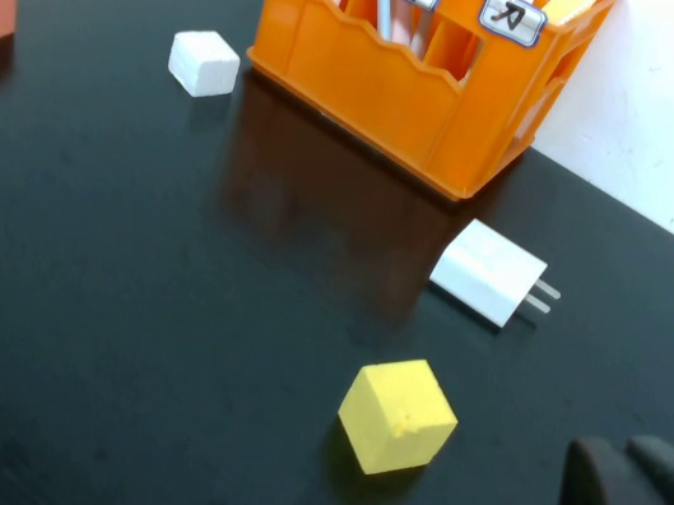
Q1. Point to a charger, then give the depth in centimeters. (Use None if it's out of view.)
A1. column 487, row 273, 43.9 cm

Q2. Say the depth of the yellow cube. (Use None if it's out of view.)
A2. approx. 33.0 cm

